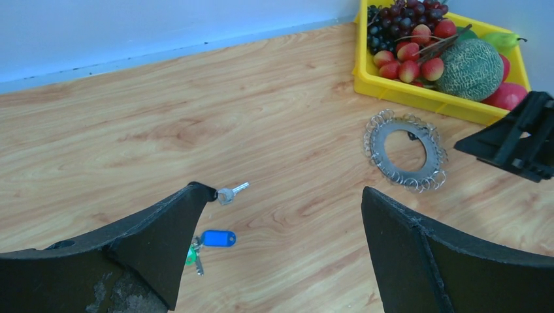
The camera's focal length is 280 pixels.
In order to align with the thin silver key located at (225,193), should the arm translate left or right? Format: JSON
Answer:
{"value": "left"}
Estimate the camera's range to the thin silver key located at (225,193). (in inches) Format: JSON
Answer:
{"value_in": 16.9}
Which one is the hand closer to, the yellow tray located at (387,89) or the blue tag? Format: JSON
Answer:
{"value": "blue tag"}
